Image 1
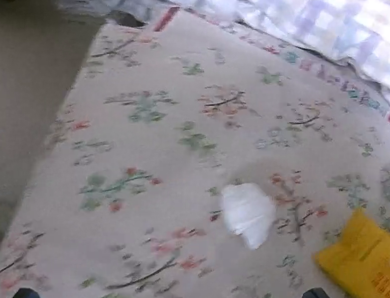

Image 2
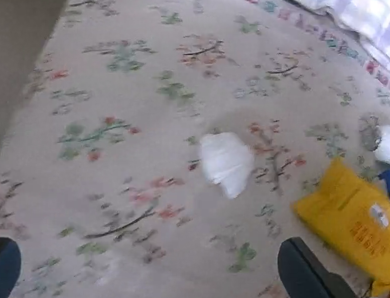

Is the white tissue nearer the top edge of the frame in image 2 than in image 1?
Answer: Yes
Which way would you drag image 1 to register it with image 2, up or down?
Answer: Up
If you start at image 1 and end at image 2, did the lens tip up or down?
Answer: Down
